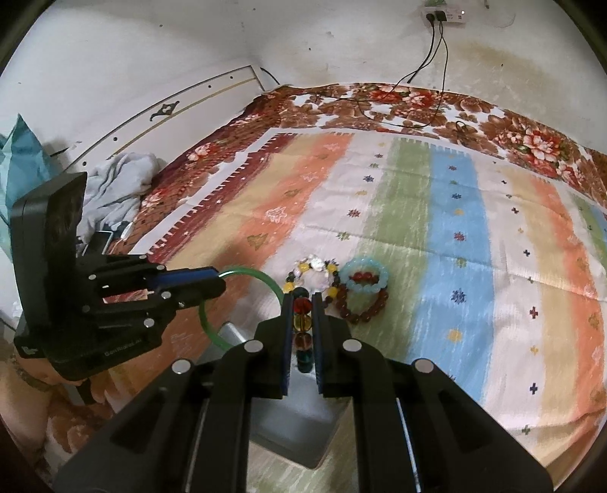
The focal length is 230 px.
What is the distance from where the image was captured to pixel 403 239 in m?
0.340

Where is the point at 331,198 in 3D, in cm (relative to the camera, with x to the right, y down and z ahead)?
(5.3, -8.8, 43.3)

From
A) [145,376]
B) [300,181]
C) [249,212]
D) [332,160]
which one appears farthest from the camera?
[332,160]

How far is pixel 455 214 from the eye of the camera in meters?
0.353

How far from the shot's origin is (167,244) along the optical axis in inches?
16.42

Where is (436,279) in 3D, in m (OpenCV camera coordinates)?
(0.183, 0.047, 0.282)

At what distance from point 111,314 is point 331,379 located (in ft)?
0.419

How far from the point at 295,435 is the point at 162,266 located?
0.209 metres

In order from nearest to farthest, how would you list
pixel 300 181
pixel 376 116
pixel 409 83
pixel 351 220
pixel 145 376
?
pixel 145 376, pixel 351 220, pixel 300 181, pixel 376 116, pixel 409 83

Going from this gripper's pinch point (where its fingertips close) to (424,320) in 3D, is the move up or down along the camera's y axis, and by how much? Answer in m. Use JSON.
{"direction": "down", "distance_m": 0.056}

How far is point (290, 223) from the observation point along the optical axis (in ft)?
1.325

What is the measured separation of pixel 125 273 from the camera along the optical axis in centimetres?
14.1

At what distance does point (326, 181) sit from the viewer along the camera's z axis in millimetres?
473

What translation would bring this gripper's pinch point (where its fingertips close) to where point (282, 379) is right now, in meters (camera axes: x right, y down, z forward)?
(-0.008, 0.005, -0.066)

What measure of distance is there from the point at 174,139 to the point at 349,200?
0.750 metres

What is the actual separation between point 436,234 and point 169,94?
3.385ft

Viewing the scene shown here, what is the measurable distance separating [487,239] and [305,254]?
0.312 meters

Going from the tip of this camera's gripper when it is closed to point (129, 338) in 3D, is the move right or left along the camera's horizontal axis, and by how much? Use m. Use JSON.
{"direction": "left", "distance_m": 0.097}

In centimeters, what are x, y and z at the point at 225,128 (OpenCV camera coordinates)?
(-31.2, -46.9, 81.6)

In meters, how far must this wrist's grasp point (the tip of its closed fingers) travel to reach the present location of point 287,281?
0.193

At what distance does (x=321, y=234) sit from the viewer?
374 mm

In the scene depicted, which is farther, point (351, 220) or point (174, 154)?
point (174, 154)

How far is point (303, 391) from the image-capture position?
21.4 cm

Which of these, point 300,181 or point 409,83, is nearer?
point 300,181

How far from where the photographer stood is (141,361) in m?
0.247

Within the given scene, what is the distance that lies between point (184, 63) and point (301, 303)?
1123 millimetres

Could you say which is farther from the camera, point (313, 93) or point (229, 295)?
point (313, 93)
